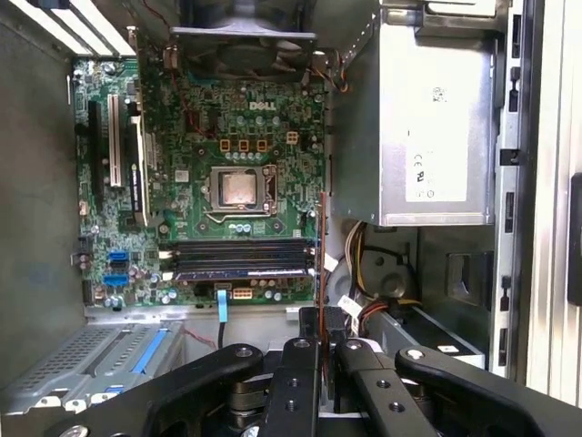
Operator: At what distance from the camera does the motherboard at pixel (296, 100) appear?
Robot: 36.8 centimetres
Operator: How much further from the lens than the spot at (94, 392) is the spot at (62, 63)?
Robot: 9.4 centimetres
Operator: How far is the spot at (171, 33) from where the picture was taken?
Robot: 21.7 centimetres
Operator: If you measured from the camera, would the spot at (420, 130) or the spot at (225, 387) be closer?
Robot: the spot at (225, 387)
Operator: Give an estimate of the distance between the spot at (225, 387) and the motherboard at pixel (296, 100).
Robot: 31.7 centimetres
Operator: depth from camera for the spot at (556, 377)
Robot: 23.9 centimetres
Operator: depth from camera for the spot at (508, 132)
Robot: 23.2 centimetres
